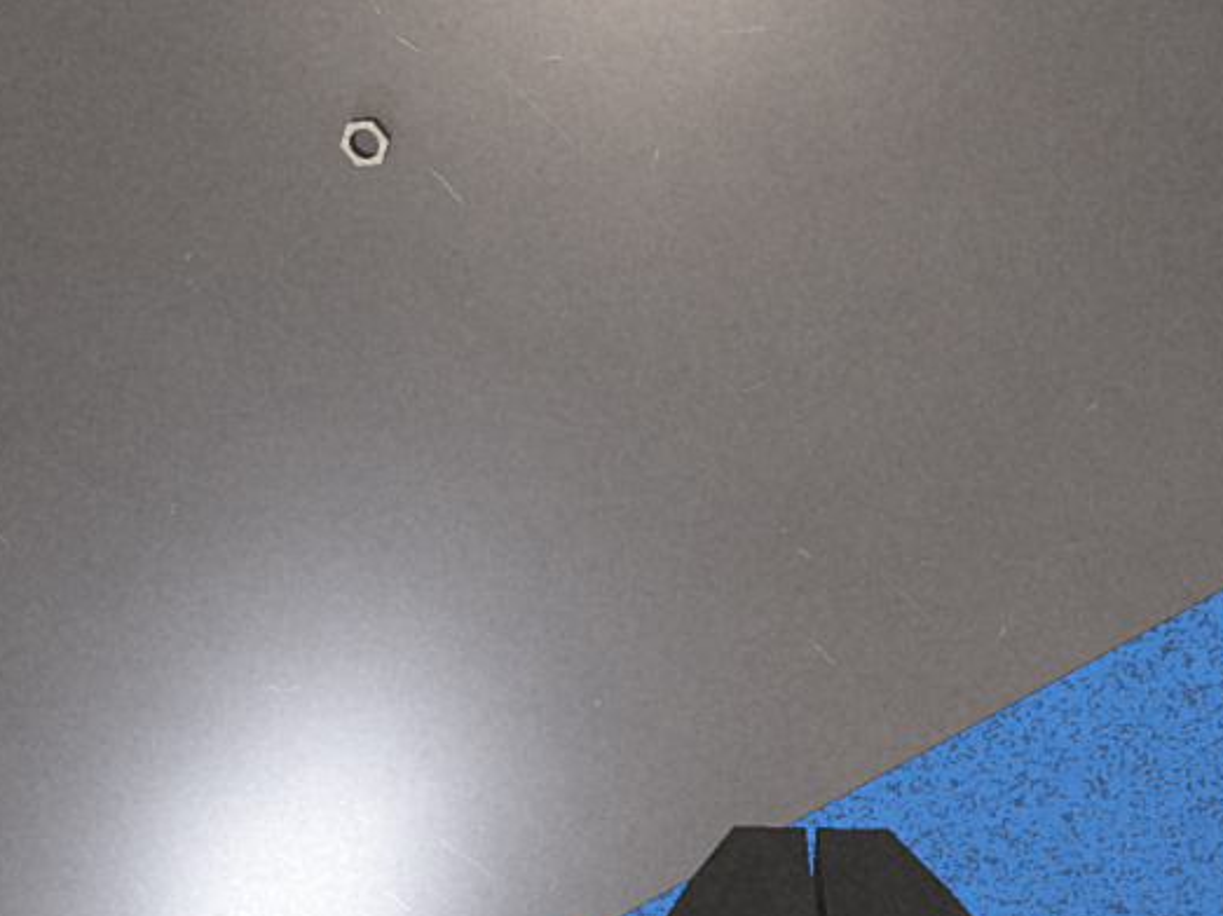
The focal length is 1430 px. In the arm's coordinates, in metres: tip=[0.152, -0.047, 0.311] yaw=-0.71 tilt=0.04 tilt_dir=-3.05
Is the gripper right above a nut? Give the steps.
Nut: at (357, 151)
Spot straight below the gripper: (770, 125)
Gap right in the image ≈ -0.095 m
Gap up in the image ≈ -0.009 m
Image right, in the arm's axes = (cos(yaw), sin(yaw)) = (cos(-0.71), sin(-0.71)) = (0.758, -0.652)
Image up, in the arm's axes = (-sin(yaw), cos(yaw)) = (0.652, 0.758)
Move = gap right × image right + gap up × image up = -0.095 × (0.758, -0.652) + (-0.009) × (0.652, 0.758) = (-0.078, 0.055) m
Goal = tip + move = (0.152, -0.047) + (-0.078, 0.055) = (0.074, 0.008) m
Length of the move = √((-0.078)² + 0.055²) = 0.095 m
Lined up (within 0.02 m)? 0.095 ≥ 0.02, so no
